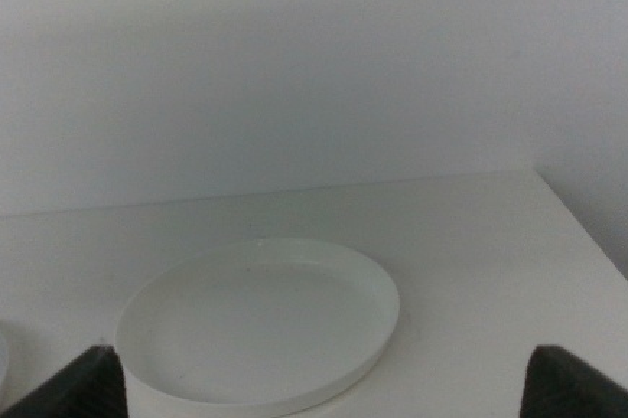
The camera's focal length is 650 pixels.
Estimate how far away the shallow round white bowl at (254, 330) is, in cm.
42.4
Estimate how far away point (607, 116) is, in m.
0.612
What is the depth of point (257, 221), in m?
0.599
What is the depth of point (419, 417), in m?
0.355
